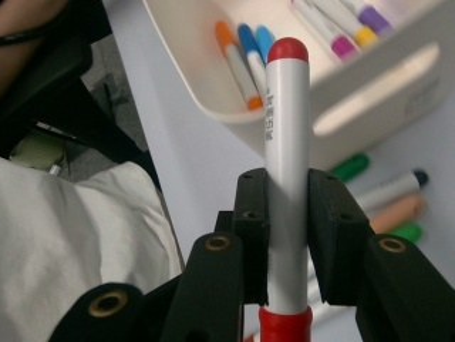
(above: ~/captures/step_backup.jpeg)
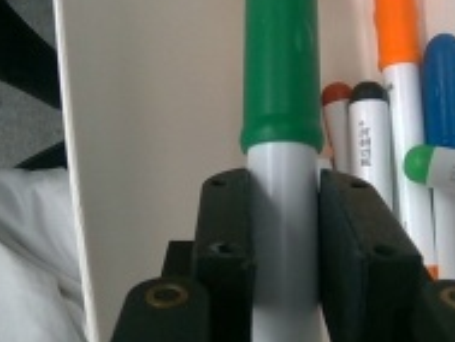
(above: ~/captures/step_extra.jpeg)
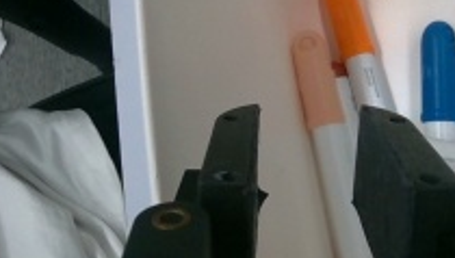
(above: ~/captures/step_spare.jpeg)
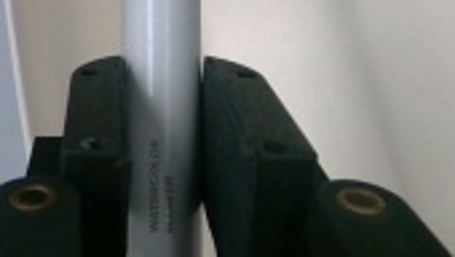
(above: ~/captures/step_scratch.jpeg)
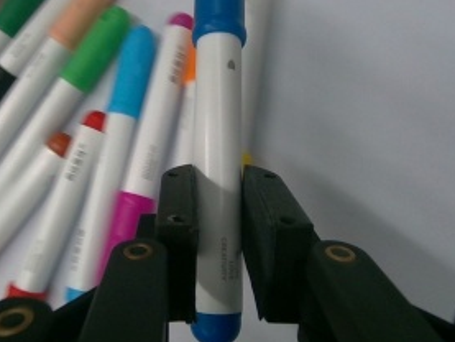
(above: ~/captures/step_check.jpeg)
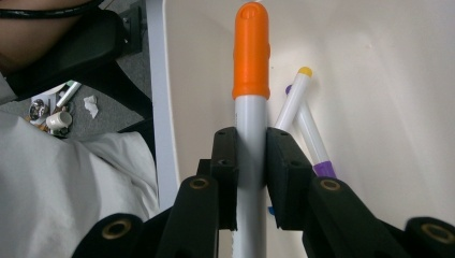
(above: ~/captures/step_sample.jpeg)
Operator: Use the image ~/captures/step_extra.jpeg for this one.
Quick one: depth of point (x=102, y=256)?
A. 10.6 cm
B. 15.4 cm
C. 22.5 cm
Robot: A
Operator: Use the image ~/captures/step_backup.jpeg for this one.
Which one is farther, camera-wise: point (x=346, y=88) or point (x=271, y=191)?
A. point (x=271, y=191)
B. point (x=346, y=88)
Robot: B
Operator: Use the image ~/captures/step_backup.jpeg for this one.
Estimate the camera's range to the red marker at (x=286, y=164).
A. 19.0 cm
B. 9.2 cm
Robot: B
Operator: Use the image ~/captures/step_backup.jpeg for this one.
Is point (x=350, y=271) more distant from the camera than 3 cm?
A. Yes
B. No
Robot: A
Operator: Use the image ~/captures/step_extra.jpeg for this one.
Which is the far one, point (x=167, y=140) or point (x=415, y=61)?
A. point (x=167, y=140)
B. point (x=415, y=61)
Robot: B
